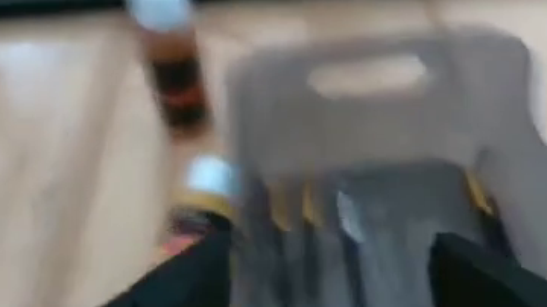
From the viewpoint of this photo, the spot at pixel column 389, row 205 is 26 centimeters away.
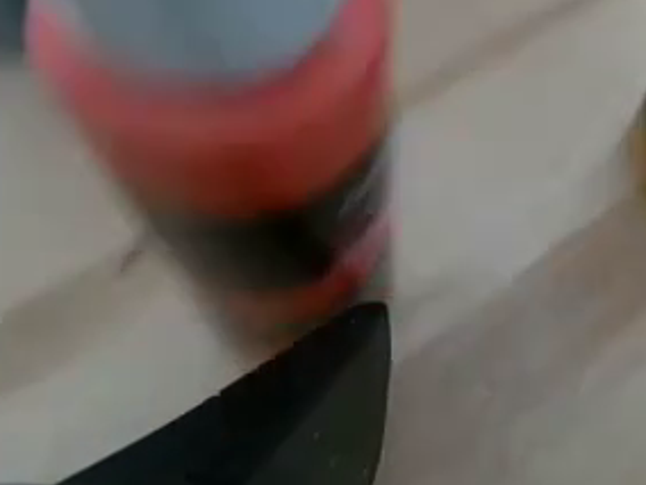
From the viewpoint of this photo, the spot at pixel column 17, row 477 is 14 centimeters away.
